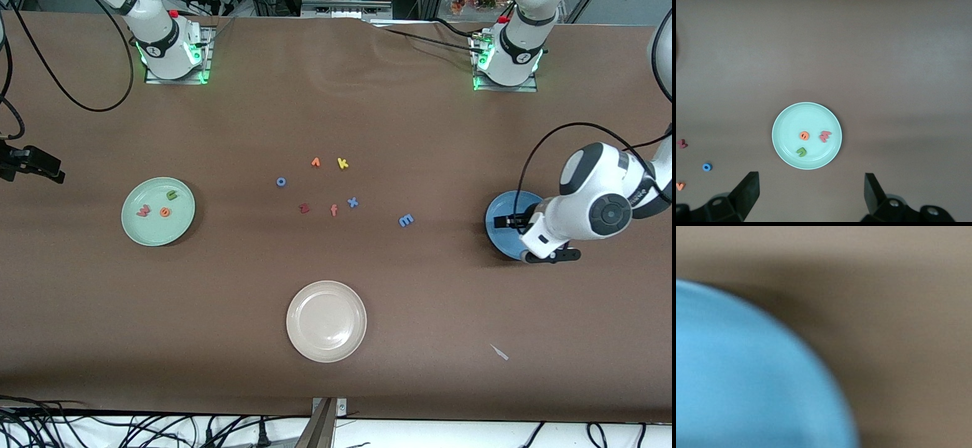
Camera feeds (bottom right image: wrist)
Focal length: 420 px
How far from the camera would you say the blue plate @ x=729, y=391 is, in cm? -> 21.0 centimeters
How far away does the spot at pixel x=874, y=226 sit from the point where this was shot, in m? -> 0.201 meters
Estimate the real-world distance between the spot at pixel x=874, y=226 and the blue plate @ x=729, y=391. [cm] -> 10.6 centimeters
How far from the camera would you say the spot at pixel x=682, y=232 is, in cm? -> 19.4 centimeters
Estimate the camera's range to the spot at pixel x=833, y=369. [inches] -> 8.6 inches
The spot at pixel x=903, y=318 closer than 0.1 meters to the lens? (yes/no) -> no
